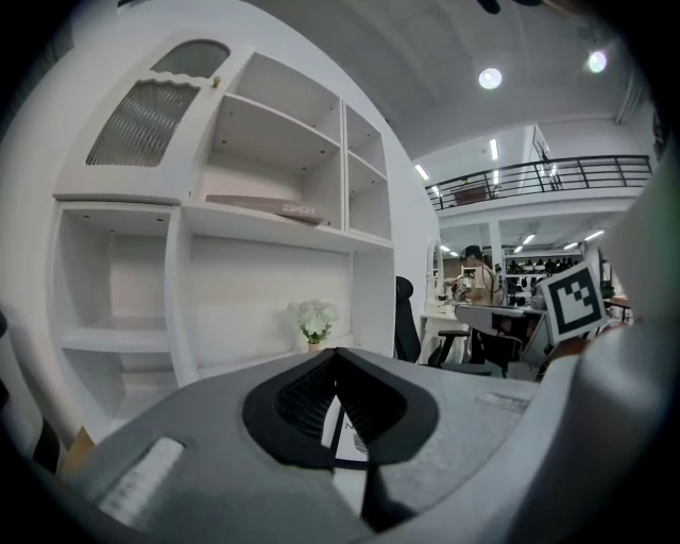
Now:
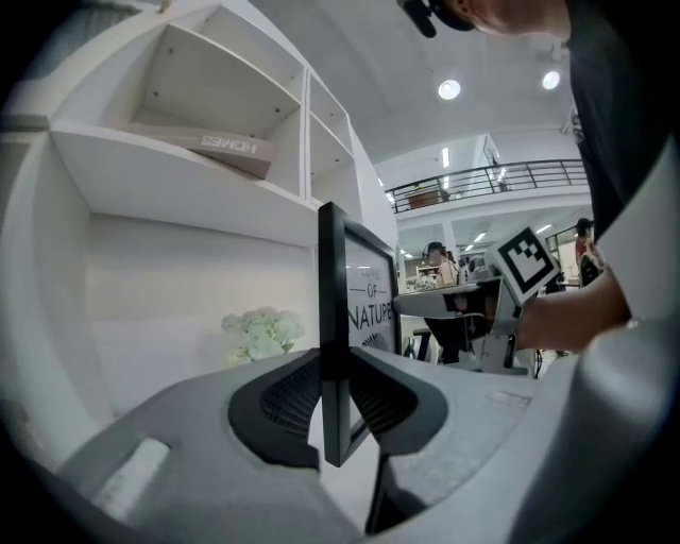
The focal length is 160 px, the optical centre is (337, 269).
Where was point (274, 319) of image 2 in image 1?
[321, 307]
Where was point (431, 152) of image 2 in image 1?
[478, 144]
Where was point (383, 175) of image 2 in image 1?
[429, 167]
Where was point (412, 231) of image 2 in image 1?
[457, 228]
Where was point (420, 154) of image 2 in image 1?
[466, 146]
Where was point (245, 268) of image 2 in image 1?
[301, 270]
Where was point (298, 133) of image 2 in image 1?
[338, 175]
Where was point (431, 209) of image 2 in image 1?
[478, 207]
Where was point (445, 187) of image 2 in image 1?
[494, 182]
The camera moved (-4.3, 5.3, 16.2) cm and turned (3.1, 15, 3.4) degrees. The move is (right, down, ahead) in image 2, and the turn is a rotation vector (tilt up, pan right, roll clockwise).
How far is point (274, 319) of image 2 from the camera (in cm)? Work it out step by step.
Same point in image 1: (321, 307)
Lens distortion: small
Without the rotation = (321, 307) rotated by (-3.1, -15, -3.4) degrees = (279, 321)
Parallax in x = 279 - 274 = 5 px, too small to triangulate
Estimated depth ≈ 30.0 cm
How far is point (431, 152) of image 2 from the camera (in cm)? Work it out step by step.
Same point in image 1: (478, 144)
Lens distortion: too large to triangulate
Estimated depth ≈ 384.8 cm
